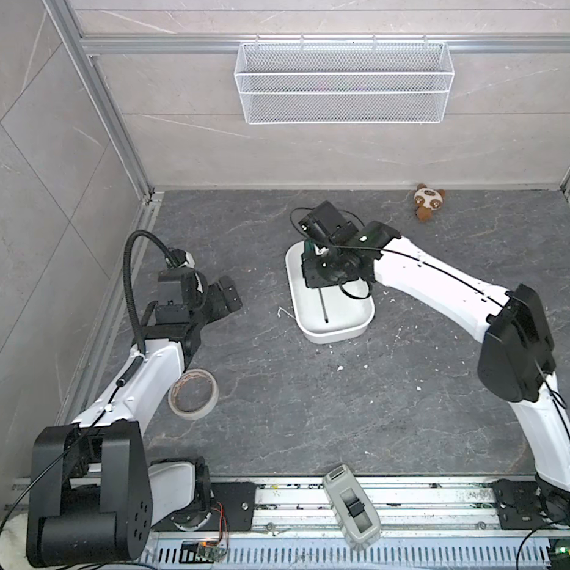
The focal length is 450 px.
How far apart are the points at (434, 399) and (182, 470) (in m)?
0.475
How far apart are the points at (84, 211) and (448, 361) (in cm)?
84.6
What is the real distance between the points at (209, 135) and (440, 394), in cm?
81.1
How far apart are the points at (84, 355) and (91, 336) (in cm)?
4.5
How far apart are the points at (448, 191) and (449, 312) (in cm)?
68.1
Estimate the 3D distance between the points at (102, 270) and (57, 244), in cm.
19.1
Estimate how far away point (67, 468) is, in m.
0.443
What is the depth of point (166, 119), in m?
1.089
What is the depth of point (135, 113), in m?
1.080
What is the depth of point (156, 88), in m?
1.023
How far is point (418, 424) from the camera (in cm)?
83.9
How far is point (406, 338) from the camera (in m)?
0.951
